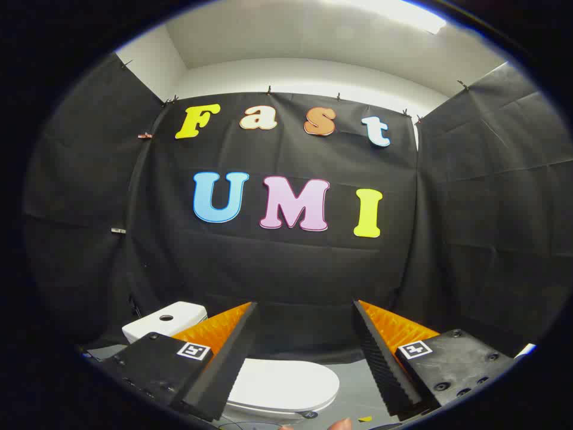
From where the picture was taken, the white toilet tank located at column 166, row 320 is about 46.5 cm away.
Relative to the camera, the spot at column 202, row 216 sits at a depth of 103.3 cm.
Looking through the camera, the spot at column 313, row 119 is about 114.6 cm away.
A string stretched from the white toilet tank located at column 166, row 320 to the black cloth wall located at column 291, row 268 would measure 67.1 cm.
